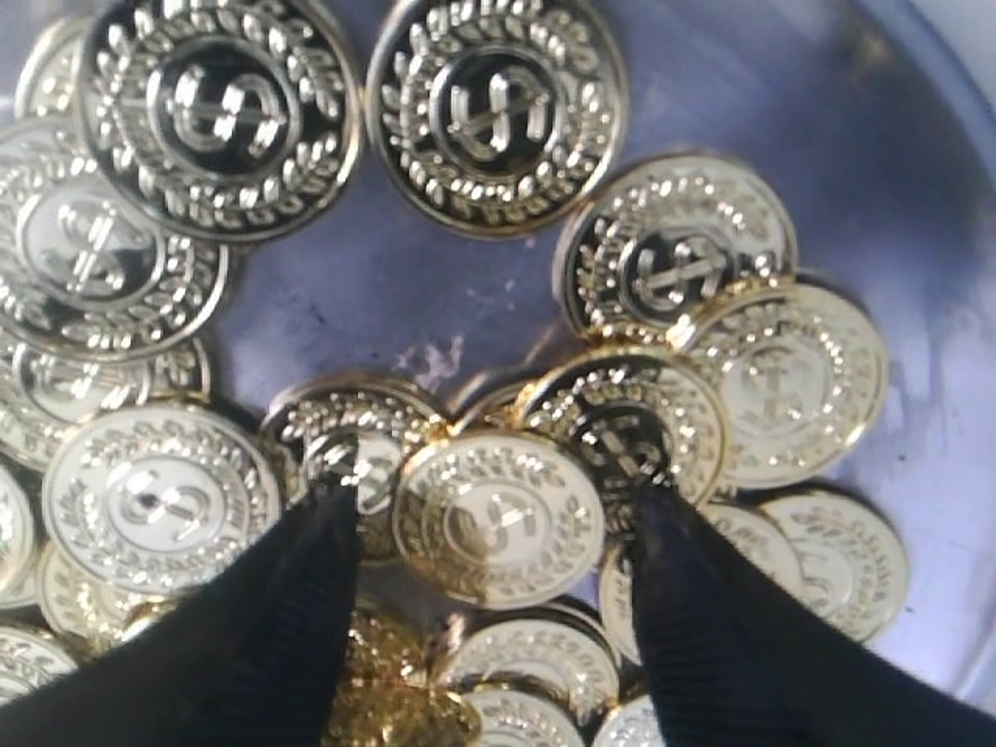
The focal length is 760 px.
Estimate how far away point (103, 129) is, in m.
0.097
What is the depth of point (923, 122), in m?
0.101
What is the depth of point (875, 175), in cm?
10.7
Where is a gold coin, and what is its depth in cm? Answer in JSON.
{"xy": [794, 358], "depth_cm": 11.6}
